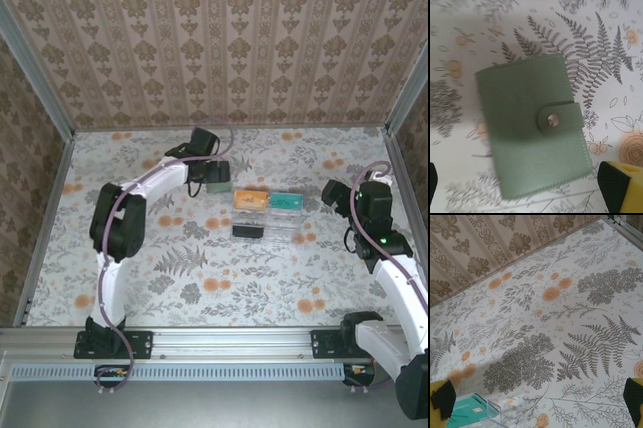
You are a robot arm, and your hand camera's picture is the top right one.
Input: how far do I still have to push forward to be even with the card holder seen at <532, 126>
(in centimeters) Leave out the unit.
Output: 4.7
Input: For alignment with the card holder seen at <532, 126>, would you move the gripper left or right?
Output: right
